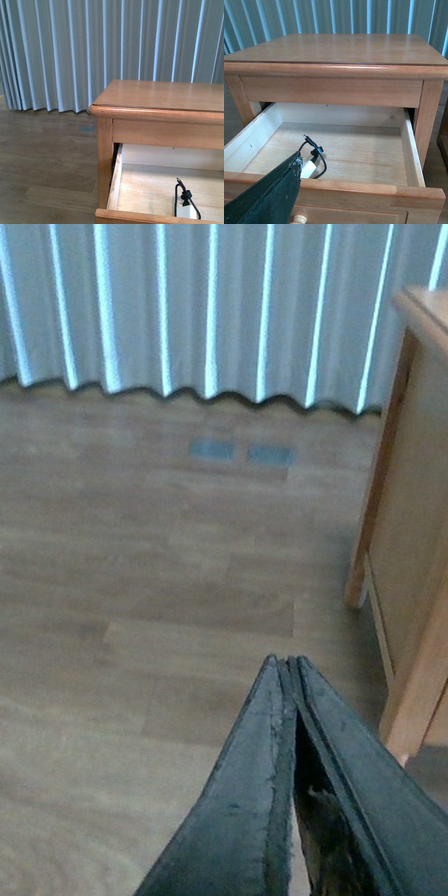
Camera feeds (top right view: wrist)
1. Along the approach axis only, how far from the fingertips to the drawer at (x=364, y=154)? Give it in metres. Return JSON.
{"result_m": 0.244}
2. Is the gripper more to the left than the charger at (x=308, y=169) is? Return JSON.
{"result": false}
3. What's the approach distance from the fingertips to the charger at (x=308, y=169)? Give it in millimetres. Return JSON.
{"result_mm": 189}
